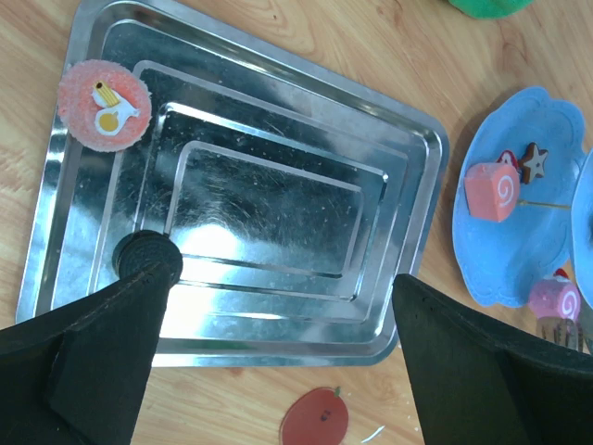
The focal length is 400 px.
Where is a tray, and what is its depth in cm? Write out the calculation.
Location: (281, 171)
Edge pixels: (187, 365), (272, 46)
Size in the image = sqrt((272 - 187)**2 + (365 - 46)**2) = 330 px
Actual size ~ 26.0 cm
Depth = focal length * actual size / size in the image = 400 * 26.0 / 330 = 31.5 cm
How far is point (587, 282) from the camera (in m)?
0.384
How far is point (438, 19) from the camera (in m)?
0.385
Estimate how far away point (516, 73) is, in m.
0.451
